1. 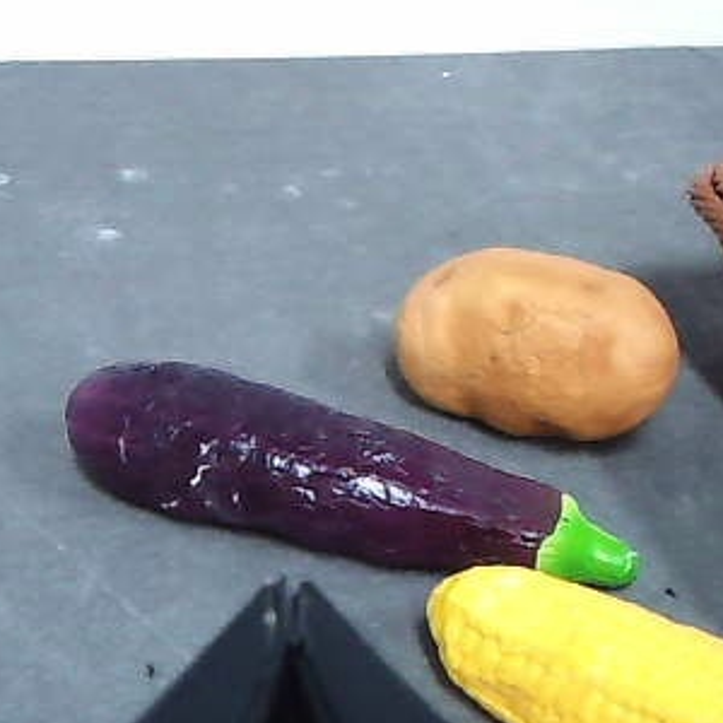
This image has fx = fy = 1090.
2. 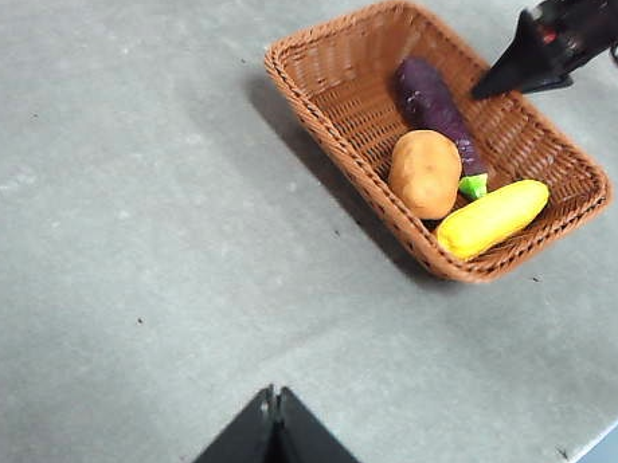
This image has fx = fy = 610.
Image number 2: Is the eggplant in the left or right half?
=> right
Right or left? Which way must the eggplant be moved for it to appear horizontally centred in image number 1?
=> right
